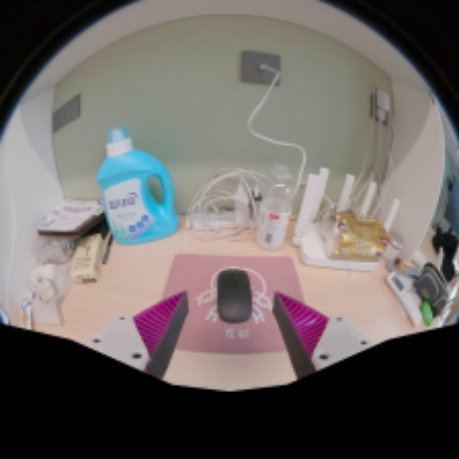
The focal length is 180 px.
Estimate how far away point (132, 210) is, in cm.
34.8
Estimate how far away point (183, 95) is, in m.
0.313
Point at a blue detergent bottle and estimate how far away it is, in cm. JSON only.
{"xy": [132, 214], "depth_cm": 35.3}
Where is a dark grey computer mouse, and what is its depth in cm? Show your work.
Position in the image: (232, 285)
Endpoints: (218, 296), (251, 296)
Apparent size = 251 - 218 = 33 px
Actual size ≈ 5.4 cm
Depth = focal length × actual size / apparent size = 180 × 5.4 / 33 = 29.5 cm
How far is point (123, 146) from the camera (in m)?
0.282
